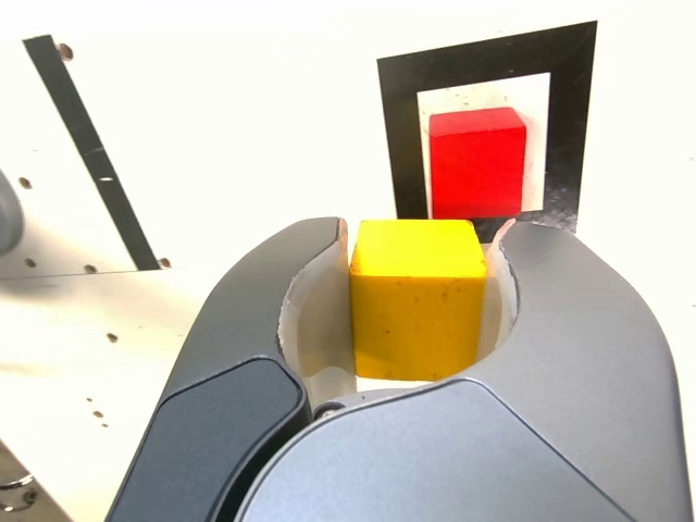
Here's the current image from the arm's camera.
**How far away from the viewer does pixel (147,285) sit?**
I'd estimate 308 mm.

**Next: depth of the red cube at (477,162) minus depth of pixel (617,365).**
Looks like 118 mm.

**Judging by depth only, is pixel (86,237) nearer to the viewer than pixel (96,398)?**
yes

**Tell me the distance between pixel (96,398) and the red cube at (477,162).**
400 mm

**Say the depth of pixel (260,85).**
221 mm from the camera.

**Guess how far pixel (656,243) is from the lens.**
Somewhere near 227 mm.

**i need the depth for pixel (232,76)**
Its depth is about 221 mm.

